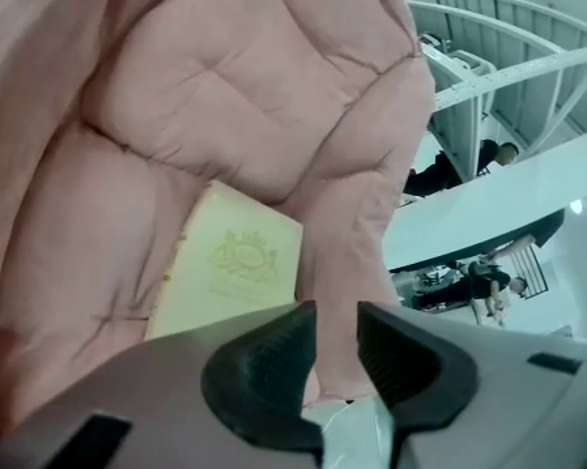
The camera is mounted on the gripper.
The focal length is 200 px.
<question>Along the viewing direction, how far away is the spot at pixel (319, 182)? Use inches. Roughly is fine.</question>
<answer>about 15in</answer>
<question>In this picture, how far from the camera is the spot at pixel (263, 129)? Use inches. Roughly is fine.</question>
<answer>about 12in</answer>
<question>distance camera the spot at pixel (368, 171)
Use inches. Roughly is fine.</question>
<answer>about 14in</answer>
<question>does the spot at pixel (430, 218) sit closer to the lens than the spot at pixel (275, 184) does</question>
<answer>no</answer>
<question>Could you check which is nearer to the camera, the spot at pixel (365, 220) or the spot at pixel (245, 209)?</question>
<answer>the spot at pixel (245, 209)</answer>
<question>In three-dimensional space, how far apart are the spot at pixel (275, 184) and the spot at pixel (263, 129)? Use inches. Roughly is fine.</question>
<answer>about 4in</answer>
